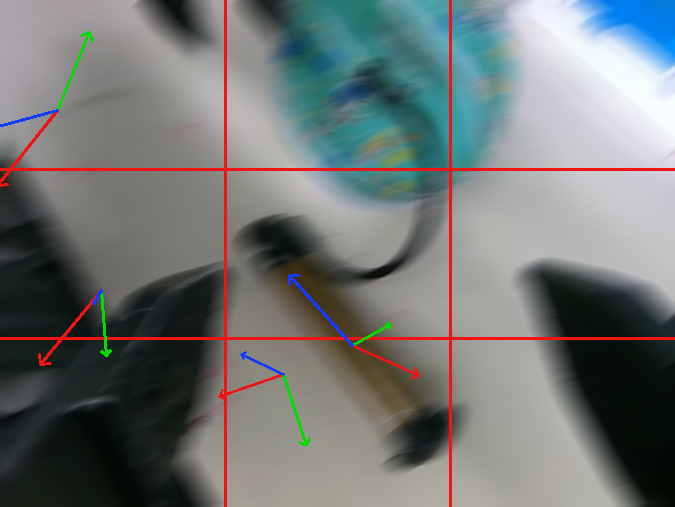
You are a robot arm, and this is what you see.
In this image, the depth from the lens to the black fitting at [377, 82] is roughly 26.0 cm.
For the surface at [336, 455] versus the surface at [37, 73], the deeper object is the surface at [37, 73].
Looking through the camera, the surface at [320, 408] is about 25.5 cm away.
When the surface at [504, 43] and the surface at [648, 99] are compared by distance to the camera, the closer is the surface at [504, 43].
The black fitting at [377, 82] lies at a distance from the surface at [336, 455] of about 22.8 cm.
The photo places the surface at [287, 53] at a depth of 29.5 cm.
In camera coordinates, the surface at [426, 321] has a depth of 29.5 cm.
